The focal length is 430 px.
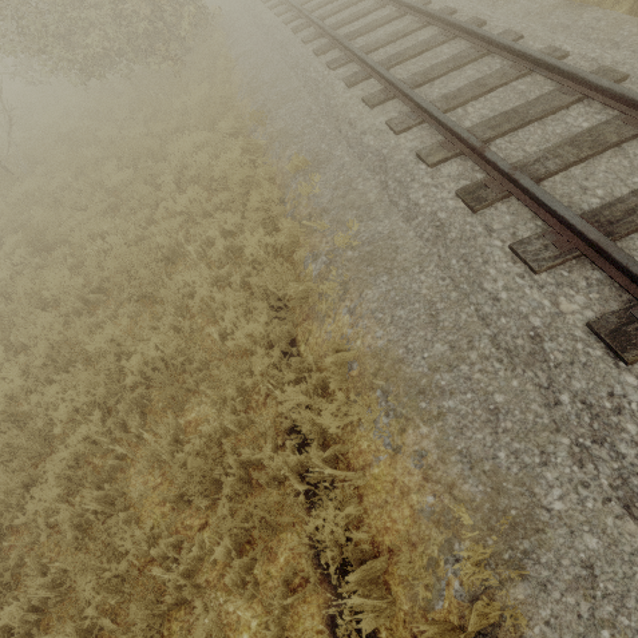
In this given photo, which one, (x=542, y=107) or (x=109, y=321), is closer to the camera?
(x=542, y=107)

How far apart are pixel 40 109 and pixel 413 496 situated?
672 inches

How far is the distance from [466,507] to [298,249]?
3.37 meters

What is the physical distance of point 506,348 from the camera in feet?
11.6

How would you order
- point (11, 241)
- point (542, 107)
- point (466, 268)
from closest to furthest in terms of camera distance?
point (466, 268), point (542, 107), point (11, 241)

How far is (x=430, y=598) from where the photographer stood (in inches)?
120

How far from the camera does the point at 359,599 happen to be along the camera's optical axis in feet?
10.2

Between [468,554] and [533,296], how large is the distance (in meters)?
2.01

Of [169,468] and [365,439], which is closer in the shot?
[365,439]

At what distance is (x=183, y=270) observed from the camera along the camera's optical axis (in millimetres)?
6490

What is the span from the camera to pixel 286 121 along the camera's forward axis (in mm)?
7275

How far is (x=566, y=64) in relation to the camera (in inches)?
196

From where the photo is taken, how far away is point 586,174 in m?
4.18

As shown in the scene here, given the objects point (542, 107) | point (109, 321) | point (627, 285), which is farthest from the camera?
point (109, 321)

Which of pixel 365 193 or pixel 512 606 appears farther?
pixel 365 193

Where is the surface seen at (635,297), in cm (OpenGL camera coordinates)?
(235, 18, -323)

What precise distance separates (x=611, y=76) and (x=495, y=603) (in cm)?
554

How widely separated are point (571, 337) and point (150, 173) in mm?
7582

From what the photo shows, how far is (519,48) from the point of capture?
5.53 m

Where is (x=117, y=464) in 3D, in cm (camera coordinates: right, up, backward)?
(-213, -151, -462)

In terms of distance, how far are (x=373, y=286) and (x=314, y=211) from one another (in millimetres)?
1688

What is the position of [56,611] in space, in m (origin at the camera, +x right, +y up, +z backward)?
(-2.36, -2.60, -4.05)

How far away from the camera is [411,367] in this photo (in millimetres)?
3744
